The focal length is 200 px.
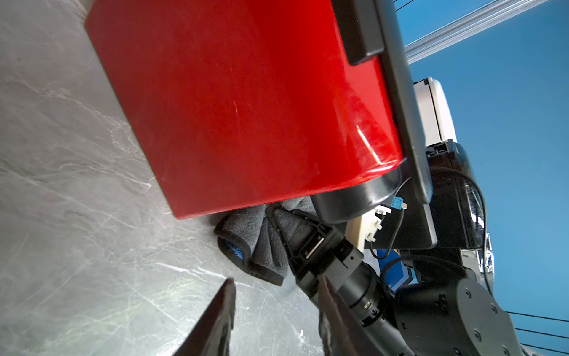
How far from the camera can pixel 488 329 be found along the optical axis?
0.534 feet

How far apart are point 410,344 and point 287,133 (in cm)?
22.8

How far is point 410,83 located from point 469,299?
0.620ft

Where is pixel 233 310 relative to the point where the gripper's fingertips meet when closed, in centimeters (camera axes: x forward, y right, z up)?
(-0.4, -2.0, -0.8)

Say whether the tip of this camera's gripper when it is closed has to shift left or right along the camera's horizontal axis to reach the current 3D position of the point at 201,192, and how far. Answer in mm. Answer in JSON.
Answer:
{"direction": "left", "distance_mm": 62}

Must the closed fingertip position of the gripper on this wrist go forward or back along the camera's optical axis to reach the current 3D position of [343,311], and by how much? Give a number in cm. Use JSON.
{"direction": "back", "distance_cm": 2.5}

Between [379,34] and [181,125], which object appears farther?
[181,125]

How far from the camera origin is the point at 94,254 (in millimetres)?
150

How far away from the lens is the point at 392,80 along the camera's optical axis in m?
0.087

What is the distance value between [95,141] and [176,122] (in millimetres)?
75

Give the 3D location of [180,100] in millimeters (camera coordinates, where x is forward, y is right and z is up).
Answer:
(137, -67, 48)

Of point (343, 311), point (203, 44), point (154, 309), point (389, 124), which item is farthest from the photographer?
point (154, 309)

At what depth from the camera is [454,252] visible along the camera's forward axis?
243 mm

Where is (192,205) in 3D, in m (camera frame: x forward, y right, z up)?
(0.173, -0.075, -0.025)

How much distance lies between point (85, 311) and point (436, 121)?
19.28 inches

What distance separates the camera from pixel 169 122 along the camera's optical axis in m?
0.150

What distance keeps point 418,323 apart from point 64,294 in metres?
0.283

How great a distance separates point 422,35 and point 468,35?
12.0cm

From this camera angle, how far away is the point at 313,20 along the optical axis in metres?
0.083

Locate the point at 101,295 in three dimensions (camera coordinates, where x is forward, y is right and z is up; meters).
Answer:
(0.148, -0.132, -0.085)

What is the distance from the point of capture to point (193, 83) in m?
0.125

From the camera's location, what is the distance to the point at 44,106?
143mm

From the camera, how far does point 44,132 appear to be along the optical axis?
140 mm

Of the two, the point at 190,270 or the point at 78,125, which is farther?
the point at 190,270

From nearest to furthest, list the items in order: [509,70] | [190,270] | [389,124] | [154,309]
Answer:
[389,124]
[154,309]
[190,270]
[509,70]

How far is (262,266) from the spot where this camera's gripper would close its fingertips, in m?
0.133

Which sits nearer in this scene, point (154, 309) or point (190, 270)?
point (154, 309)
